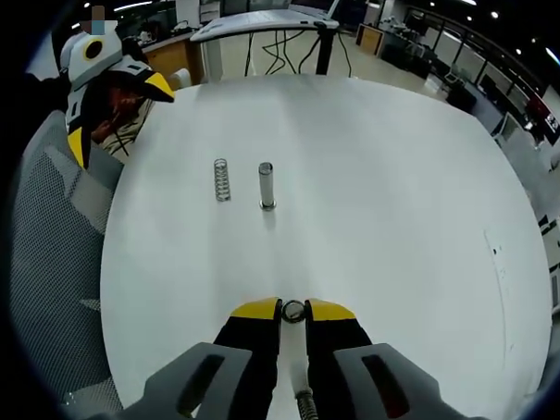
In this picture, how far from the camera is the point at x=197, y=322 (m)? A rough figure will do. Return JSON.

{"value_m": 0.14}

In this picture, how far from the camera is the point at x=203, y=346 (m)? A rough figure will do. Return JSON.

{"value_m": 0.05}

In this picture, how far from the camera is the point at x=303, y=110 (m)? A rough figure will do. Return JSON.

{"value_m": 0.30}

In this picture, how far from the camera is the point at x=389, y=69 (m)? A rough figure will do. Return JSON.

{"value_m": 2.79}

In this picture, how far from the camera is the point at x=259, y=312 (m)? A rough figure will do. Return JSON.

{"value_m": 0.09}

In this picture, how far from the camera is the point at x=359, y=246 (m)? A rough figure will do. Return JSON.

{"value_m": 0.18}

